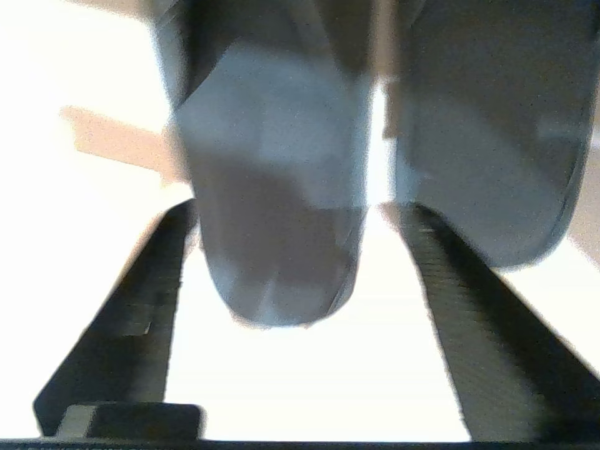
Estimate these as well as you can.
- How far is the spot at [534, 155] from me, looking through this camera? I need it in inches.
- 8.0 inches
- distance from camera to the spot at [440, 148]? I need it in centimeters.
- 20.3 centimeters
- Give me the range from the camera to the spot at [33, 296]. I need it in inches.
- 11.2 inches
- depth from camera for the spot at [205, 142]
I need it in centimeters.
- 17.8 centimeters
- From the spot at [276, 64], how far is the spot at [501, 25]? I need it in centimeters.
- 10.5 centimeters
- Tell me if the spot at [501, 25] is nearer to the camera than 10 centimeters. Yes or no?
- no
